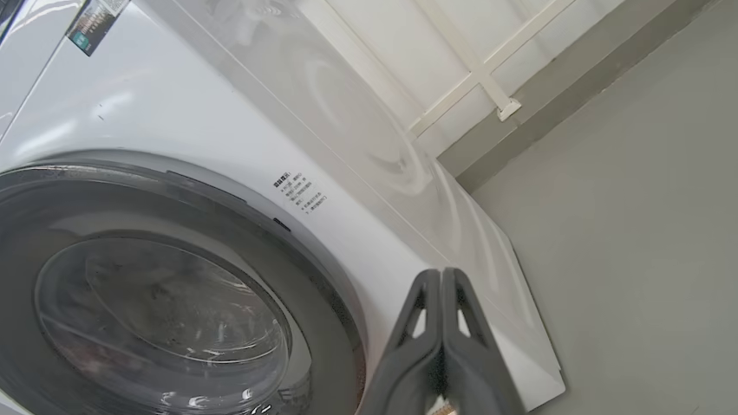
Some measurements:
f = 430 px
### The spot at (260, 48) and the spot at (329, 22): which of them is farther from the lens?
the spot at (329, 22)

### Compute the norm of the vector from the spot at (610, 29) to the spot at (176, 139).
1.285 m

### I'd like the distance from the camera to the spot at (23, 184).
0.428 m

